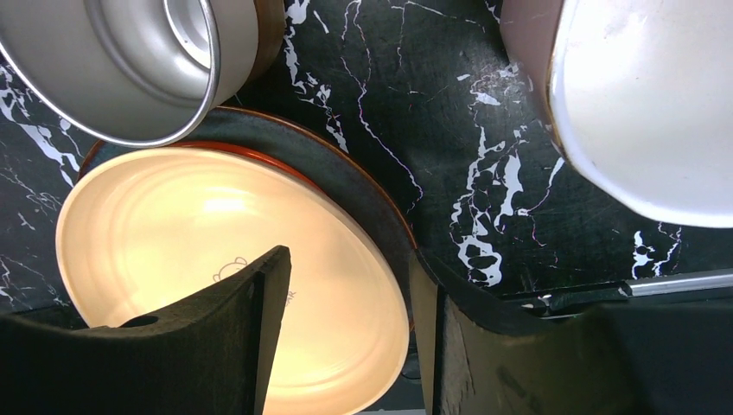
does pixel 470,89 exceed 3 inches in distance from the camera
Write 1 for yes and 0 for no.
1
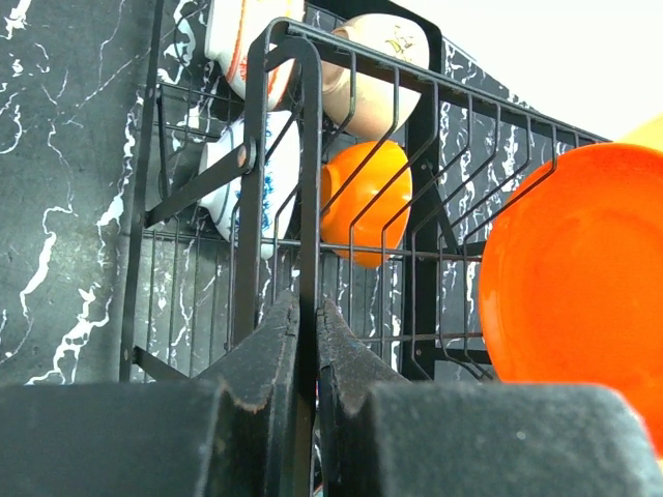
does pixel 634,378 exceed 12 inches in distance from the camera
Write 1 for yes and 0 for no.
0
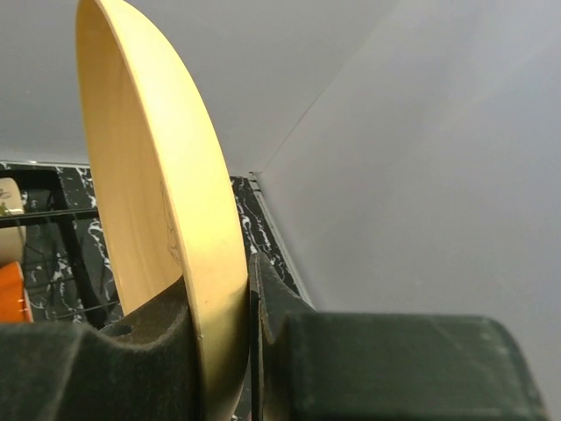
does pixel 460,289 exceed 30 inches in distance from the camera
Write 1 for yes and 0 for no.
0
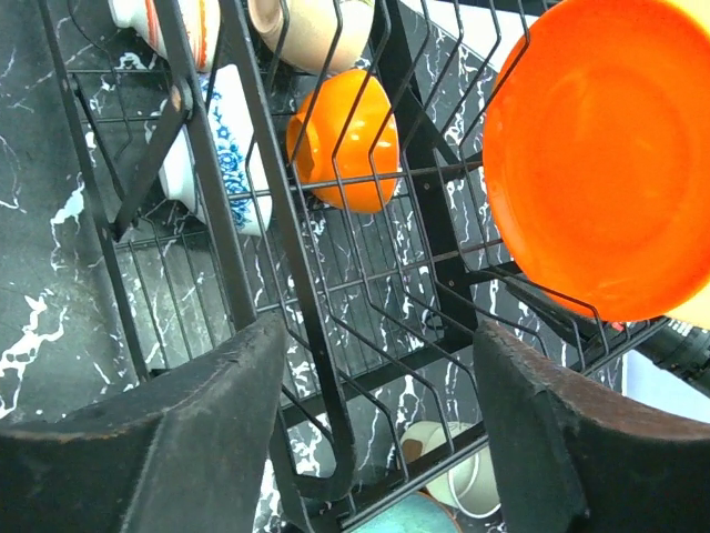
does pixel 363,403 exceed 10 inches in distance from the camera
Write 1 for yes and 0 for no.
1
